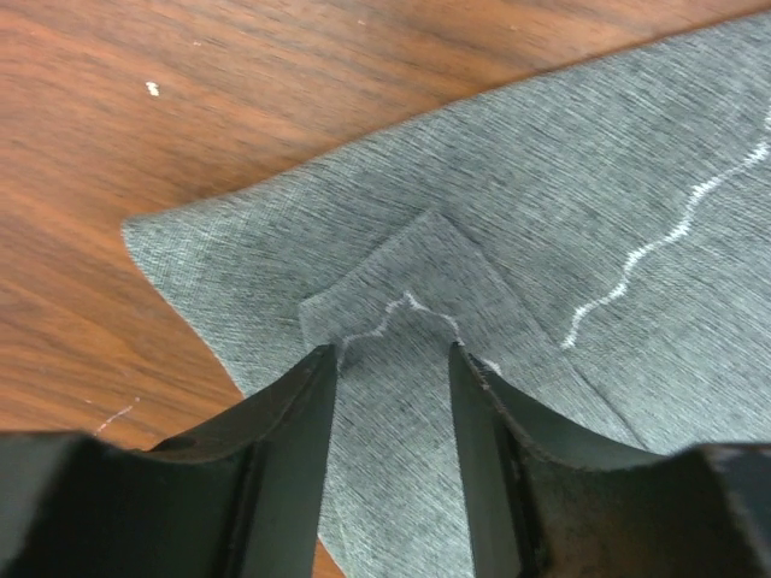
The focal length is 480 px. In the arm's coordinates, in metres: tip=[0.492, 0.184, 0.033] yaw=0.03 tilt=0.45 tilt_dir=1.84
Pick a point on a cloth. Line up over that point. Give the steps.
Cloth: at (569, 222)
Spot straight below the gripper: (392, 347)
Gap right in the picture ≈ 0.049 m
Gap up in the picture ≈ 0.043 m
Picture right, in the arm's axes = (cos(yaw), sin(yaw)) = (cos(0.03), sin(0.03)) = (1.000, 0.030)
Picture up, in the arm's axes = (-sin(yaw), cos(yaw)) = (-0.030, 1.000)
Move = gap right × picture right + gap up × picture up = 0.049 × (1.000, 0.030) + 0.043 × (-0.030, 1.000) = (0.048, 0.044) m
Goal = tip + move = (0.492, 0.184) + (0.048, 0.044) = (0.540, 0.228) m
Distance to move = √(0.048² + 0.044²) = 0.065 m
Already lined up (within 0.02 m)? 0.065 ≥ 0.02, so no
